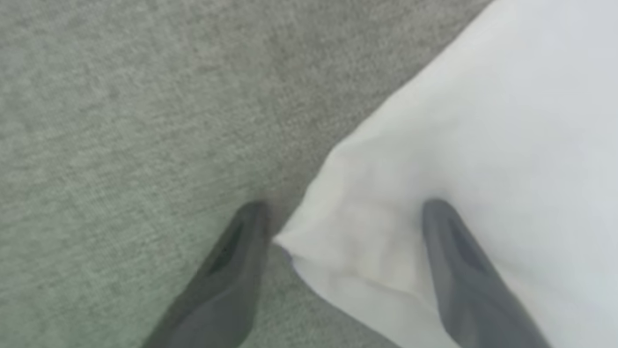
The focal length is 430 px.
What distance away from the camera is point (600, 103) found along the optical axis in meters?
0.09

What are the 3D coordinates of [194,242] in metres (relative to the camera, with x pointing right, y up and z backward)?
(-0.024, -0.015, -0.095)

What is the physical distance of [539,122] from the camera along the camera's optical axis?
0.09 m

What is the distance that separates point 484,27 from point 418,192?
0.123 ft

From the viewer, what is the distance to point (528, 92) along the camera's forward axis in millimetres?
85

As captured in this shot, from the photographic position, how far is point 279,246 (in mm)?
95

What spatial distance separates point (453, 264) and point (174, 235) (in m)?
0.06

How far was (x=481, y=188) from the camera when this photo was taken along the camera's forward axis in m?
0.09

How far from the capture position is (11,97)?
3.61 inches

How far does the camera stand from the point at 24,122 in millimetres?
92

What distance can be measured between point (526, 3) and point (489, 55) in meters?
0.01

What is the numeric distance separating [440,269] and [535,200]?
3.0 centimetres

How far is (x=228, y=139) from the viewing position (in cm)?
9.1

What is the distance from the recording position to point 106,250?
96mm

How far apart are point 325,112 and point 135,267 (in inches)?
2.07

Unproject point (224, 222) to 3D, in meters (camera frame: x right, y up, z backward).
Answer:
(-0.018, -0.010, -0.094)

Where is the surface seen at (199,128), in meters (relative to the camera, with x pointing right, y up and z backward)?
(-0.022, 0.009, -0.091)

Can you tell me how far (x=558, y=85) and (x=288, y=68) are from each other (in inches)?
2.21
